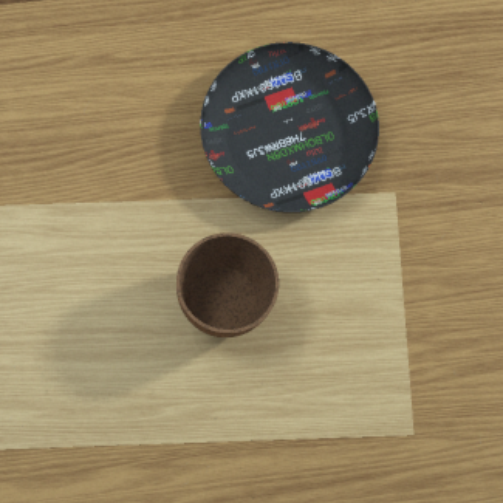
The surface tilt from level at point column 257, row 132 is 0 degrees.
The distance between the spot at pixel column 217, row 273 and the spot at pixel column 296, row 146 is 0.127 metres.
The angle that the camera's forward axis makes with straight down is 16 degrees.
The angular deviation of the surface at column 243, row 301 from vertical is 90 degrees.
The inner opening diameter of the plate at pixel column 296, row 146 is 0.144 metres.
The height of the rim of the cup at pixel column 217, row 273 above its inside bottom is 0.056 metres.
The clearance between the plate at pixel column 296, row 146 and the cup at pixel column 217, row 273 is 0.042 metres.
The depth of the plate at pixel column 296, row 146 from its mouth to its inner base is 0.017 metres.
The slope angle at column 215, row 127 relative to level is 25 degrees.
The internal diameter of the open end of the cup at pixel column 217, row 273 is 0.073 metres.
